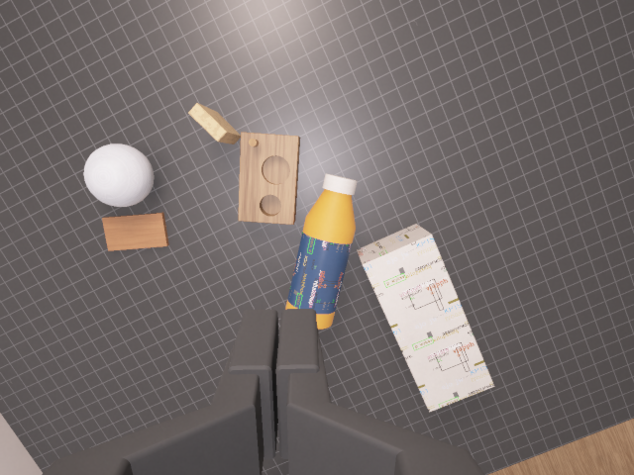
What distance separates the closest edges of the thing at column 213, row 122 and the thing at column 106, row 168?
Roughly 6.3 cm.
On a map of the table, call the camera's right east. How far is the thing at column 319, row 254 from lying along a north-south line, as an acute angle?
Roughly 10 degrees.
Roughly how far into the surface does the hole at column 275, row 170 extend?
Roughly 0.8 cm.
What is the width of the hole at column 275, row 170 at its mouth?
Roughly 2.6 cm.
